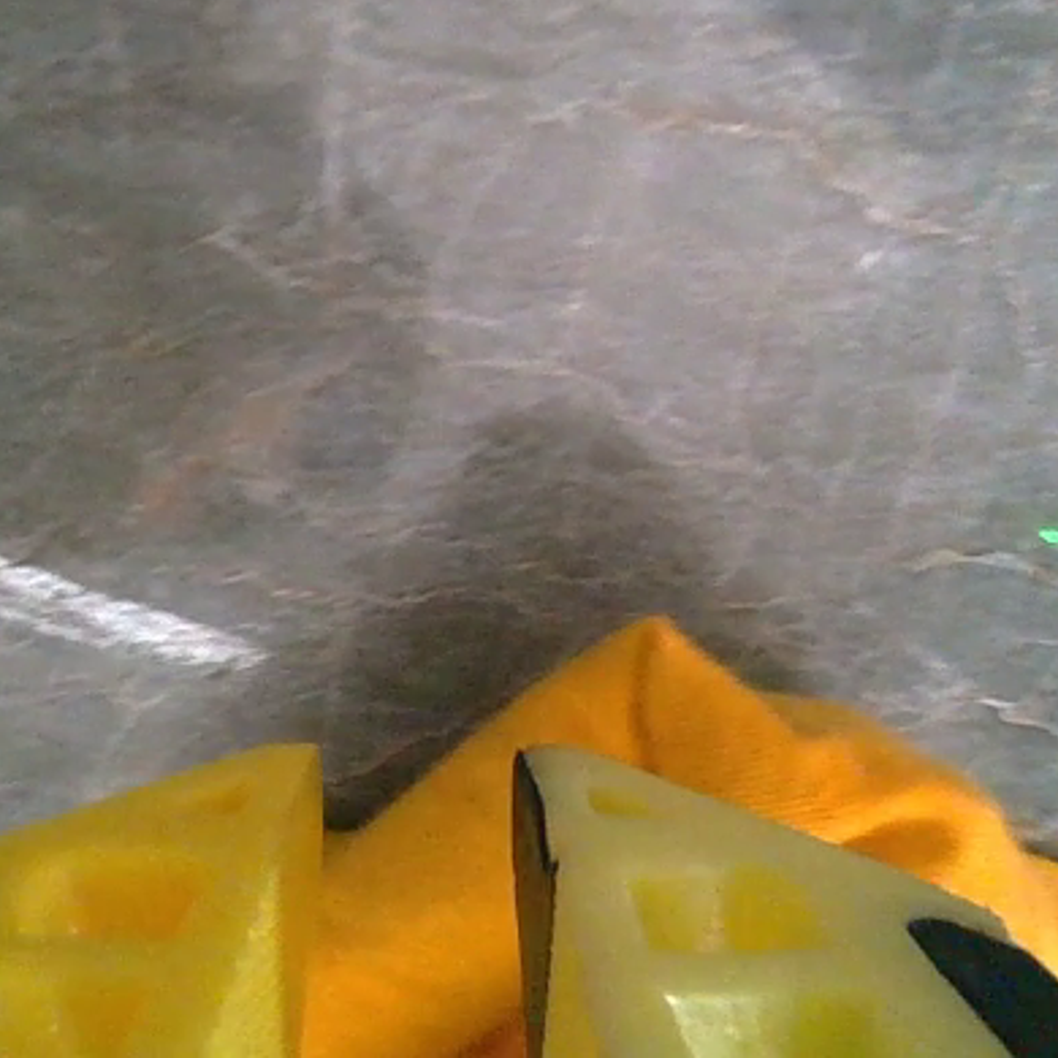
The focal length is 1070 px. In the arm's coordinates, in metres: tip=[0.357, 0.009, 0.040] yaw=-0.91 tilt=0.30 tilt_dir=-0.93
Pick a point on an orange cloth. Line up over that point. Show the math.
Orange cloth: at (413, 977)
Where the gripper would land: (336, 621)
Error right in the picture ≈ 0.001 m
Error up in the picture ≈ -0.034 m
Picture right, in the arm's axes = (cos(yaw), sin(yaw)) = (cos(-0.91), sin(-0.91)) = (0.614, -0.790)
Picture up, in the arm's axes = (-sin(yaw), cos(yaw)) = (0.790, 0.614)
Move = error right × picture right + error up × picture up = 0.001 × (0.614, -0.790) + (-0.034) × (0.790, 0.614) = (-0.026, -0.022) m
Goal = tip + move = (0.357, 0.009) + (-0.026, -0.022) = (0.331, -0.013) m
Length of the move = √((-0.026)² + (-0.022)²) = 0.034 m
Lined up to begin with (within 0.02 m)? 0.034 ≥ 0.02, so no
